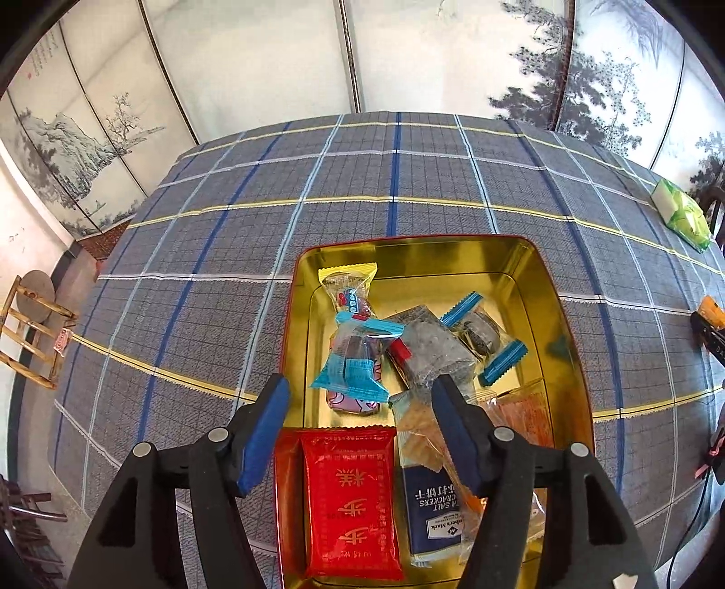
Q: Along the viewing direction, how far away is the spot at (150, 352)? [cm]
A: 22.2 centimeters.
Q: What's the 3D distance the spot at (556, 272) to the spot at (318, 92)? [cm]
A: 63.9 centimeters.
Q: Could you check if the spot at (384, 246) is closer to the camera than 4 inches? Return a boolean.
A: False
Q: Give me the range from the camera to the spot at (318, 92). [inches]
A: 20.4 inches.
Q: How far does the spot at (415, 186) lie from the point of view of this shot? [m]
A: 0.291 meters.
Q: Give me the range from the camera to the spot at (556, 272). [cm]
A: 21.7 centimeters.
